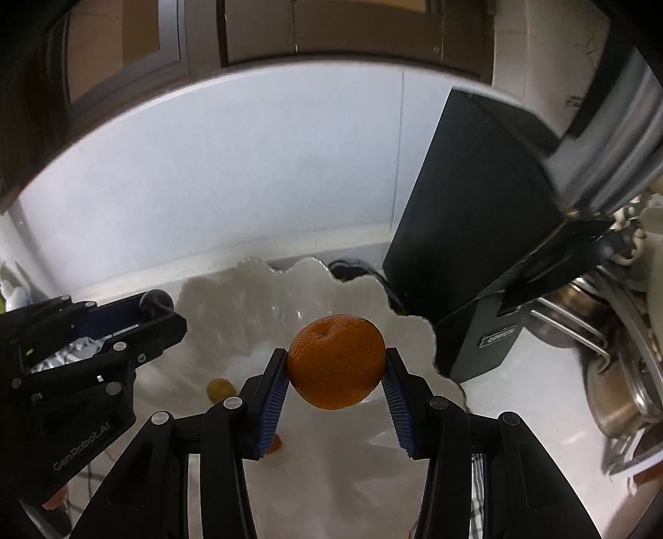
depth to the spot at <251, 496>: 15 centimeters
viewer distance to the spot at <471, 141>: 11 centimeters
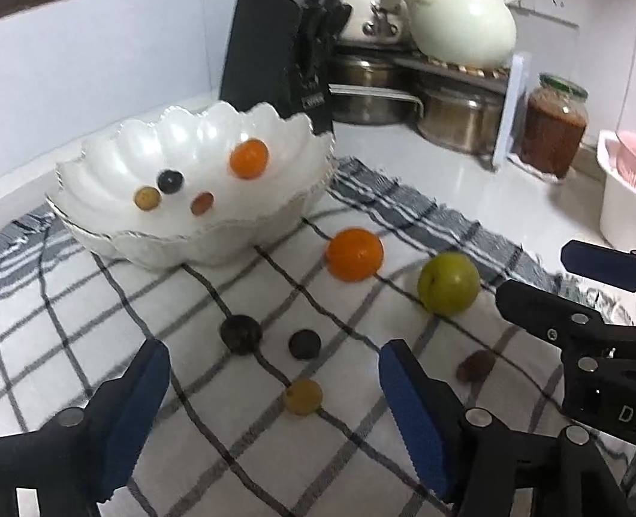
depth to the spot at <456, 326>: 27 centimeters
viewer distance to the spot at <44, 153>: 36 centimeters
